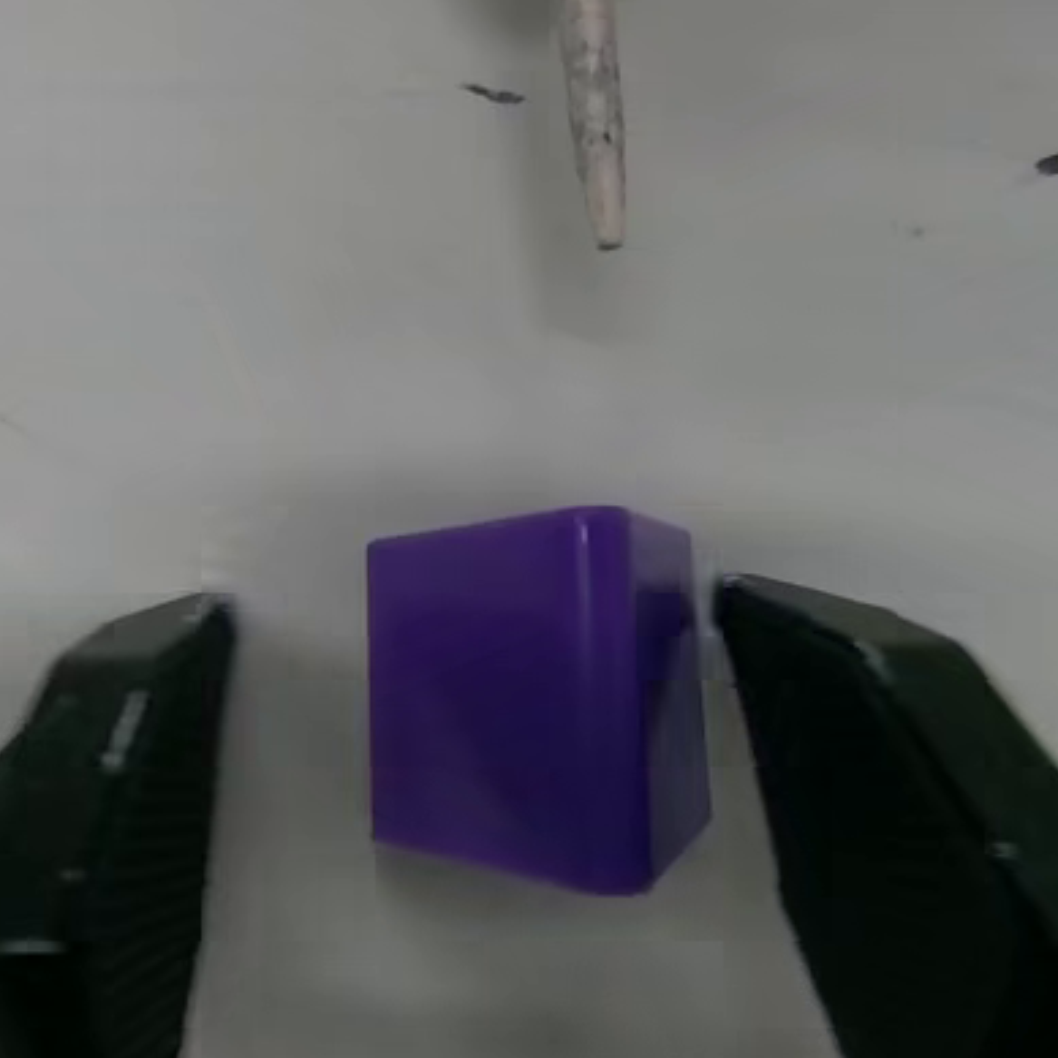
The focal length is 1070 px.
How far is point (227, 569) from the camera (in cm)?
10.4
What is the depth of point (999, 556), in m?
0.105
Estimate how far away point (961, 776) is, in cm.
6.7
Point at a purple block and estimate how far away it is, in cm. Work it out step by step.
Position in the image: (534, 684)
Edges: (532, 514), (543, 876)
Apparent span = sqrt((543 - 532)^2 + (876 - 514)^2) = 362 px
Real span: about 2.9 cm
Depth = focal length * real span / apparent span = 1070 * 2.9 / 362 = 8.6 cm
